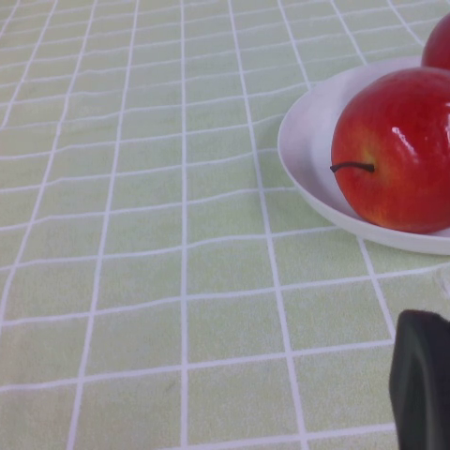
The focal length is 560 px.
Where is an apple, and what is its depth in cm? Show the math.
Pixel: (421, 145)
Endpoints: (406, 231), (436, 68)
Span in pixels = √((436 − 406)² + (231 − 68)²) = 166 px
Real span ≈ 7.8 cm
Depth = focal length × real span ÷ span in pixels = 560 × 7.8 ÷ 166 = 26.3 cm
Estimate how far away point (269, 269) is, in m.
0.30
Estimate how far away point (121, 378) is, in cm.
26.1
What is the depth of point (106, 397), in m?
0.26
